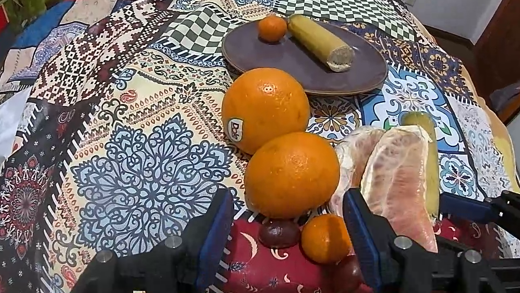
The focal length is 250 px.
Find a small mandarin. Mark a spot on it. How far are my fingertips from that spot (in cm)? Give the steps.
Where the fingertips would meet: pixel (289, 195), depth ≈ 13.1 cm
Small mandarin: pixel (272, 28), depth ≈ 29.2 cm
Ahead = object depth − fingertip depth = 29.2 − 13.1 = 16.1 cm
Right of the fingertips ≈ -2.2 cm
Down from the fingertips ≈ -16.2 cm
Distance = √(ahead² + right² + down²) = √(16.1² + (-2.2)² + (-16.2)²) = 22.9 cm
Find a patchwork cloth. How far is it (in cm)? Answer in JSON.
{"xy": [148, 162], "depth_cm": 16.5}
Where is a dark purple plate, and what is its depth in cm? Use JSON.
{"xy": [273, 60], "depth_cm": 27.0}
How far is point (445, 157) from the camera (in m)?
0.22
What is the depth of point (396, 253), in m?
0.07
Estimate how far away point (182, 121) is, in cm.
19.4
